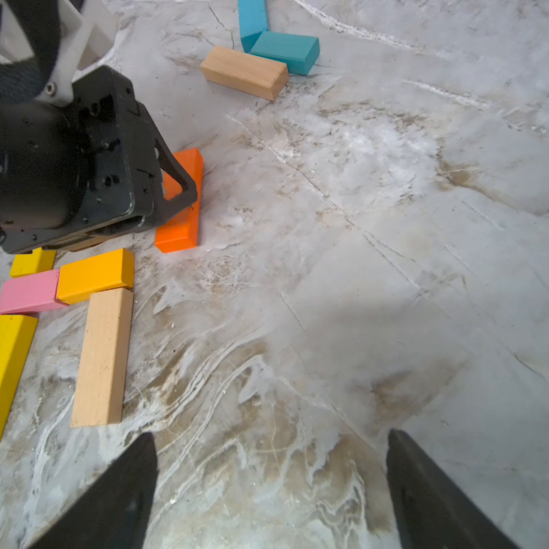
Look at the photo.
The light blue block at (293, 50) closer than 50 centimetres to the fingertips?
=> Yes.
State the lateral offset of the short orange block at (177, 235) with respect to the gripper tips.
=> 7.6 centimetres left.
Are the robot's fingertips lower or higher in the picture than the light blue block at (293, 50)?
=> Lower.
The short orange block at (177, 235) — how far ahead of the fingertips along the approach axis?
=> 16.1 centimetres.
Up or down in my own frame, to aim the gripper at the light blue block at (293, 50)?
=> Up.
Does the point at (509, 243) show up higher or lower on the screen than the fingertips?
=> Higher.
